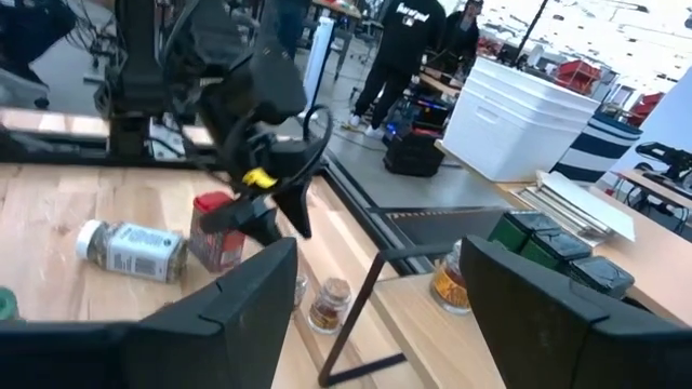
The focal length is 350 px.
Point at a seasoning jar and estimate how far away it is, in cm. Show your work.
Pixel: (135, 250)
Edges: (127, 273), (137, 224)
Size in pixels = sqrt((137 - 127)^2 + (273 - 224)^2) = 50 px
Physical size ≈ 5.5 cm
Distance from the camera = focal length * physical size / size in pixels = 350 * 5.5 / 50 = 38.5 cm
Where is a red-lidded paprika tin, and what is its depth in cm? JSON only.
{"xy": [214, 247], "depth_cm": 42.6}
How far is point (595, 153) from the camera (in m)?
1.331
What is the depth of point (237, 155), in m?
0.378
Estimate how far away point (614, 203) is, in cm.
135.9
